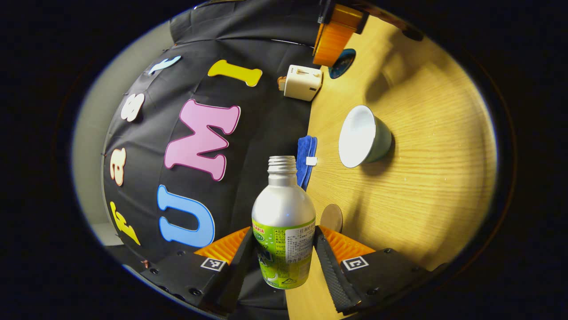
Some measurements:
(1) How far does the camera sit from pixel x=200, y=151?
Solution: 412 millimeters
(2) Now find how far the bottle at pixel x=284, y=231 is from pixel x=211, y=118.
Solution: 480 millimeters
(3) Looking at this photo, is the bottle at pixel x=284, y=231 or pixel x=253, y=193 farther from where the picture was taken?
Solution: Pixel x=253, y=193
(4) Compare pixel x=242, y=109 with pixel x=268, y=212: which one is closer to the camera?
Solution: Pixel x=268, y=212
(5) Work out whether pixel x=306, y=205 or pixel x=195, y=179 is the more distant one.
Solution: Pixel x=195, y=179
(6) Tell me the distance from the camera to pixel x=211, y=118.
Solution: 429 millimeters
